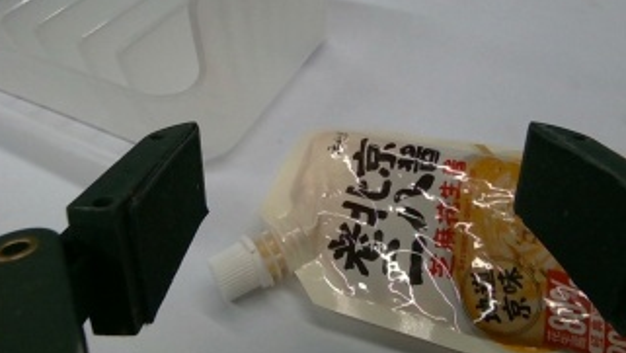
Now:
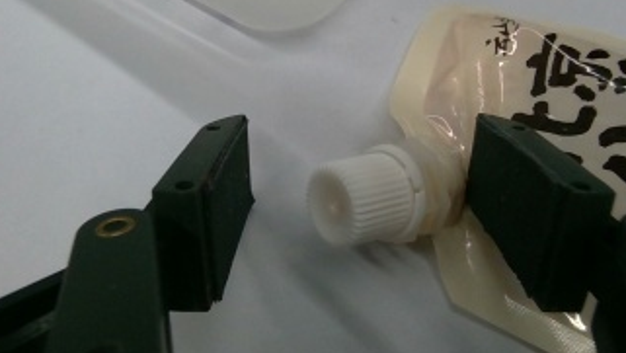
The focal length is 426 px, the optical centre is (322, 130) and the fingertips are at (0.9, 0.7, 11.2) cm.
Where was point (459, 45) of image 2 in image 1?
[313, 153]
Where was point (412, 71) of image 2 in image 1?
[285, 174]
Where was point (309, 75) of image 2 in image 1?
[224, 185]
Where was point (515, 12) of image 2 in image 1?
[353, 126]
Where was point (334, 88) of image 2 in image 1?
[239, 192]
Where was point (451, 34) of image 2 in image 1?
[310, 146]
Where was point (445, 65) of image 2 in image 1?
[303, 166]
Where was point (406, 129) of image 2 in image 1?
[264, 219]
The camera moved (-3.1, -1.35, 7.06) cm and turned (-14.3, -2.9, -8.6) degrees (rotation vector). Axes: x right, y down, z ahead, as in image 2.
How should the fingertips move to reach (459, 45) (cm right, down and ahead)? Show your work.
Same point in image 1: (313, 153)
Lens distortion: small
Without the rotation = (313, 153) rotated by (14.3, 2.9, 8.6) degrees = (339, 46)
Disparity in x = 339 - 459 = -120 px
Pixels from centre = 339 - 322 = 17 px
Depth = (focal length * move right - pixels from centre * move ahead) / disparity = (426 * (-3.1) - 17 * 7.06) / (-120) = (-1320.6 - 120.02) / (-120) = -1440.62 / (-120) = 12.0 cm
Right of the camera = (x - centre x) * depth / focal length = (459 - 322) * 12.0 / 426 = 3.9 cm
Down from the camera = (y - centre y) * depth / focal length = (45 - 130) * 12.0 / 426 = -2.4 cm
From the fingertips = (right, down, depth) - fingertips = (3.9, -2.4, 12.0) - (0.9, 0.7, 11.2) = (3.0, -3.1, 0.8) cm
Between the fingers? no
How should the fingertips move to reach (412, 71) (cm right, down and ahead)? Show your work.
Same point in image 1: (285, 174)
Lens distortion: small
Without the rotation = (285, 174) rotated by (14.3, 2.9, 8.6) degrees = (308, 63)
Disparity in x = 308 - 412 = -104 px
Pixels from centre = 308 - 322 = -14 px
Depth = (focal length * move right - pixels from centre * move ahead) / disparity = (426 * (-3.1) - (-14) * 7.06) / (-104) = (-1320.6 - (-98.84)) / (-104) = -1221.76 / (-104) = 11.7 cm
Right of the camera = (x - centre x) * depth / focal length = (412 - 322) * 11.7 / 426 = 2.5 cm
Down from the camera = (y - centre y) * depth / focal length = (71 - 130) * 11.7 / 426 = -1.6 cm
From the fingertips = (right, down, depth) - fingertips = (2.5, -1.6, 11.7) - (0.9, 0.7, 11.2) = (1.6, -2.3, 0.5) cm
Between the fingers? no
